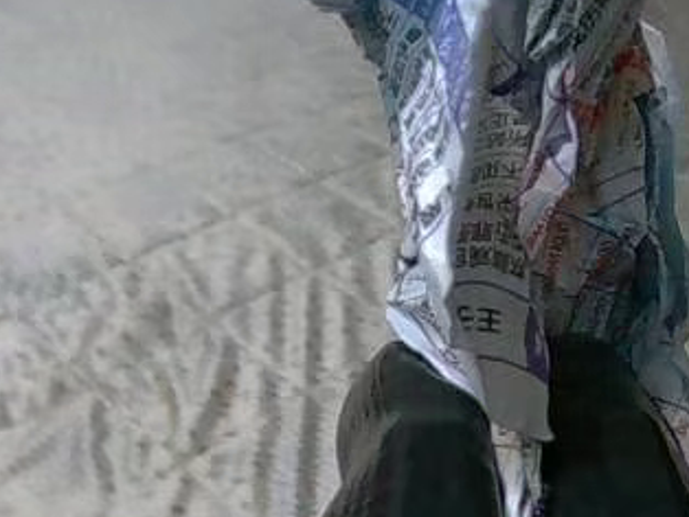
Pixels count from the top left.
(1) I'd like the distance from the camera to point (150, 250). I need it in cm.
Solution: Estimated at 70.3 centimeters.
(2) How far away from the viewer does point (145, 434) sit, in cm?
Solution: 55.4 centimeters from the camera.
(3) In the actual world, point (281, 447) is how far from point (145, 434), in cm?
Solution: Looks like 8.4 centimeters.
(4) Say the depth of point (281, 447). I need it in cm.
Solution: That's 54.8 centimeters.
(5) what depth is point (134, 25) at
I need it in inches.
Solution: Depth: 40.0 inches.
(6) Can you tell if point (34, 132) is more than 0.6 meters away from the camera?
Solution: yep
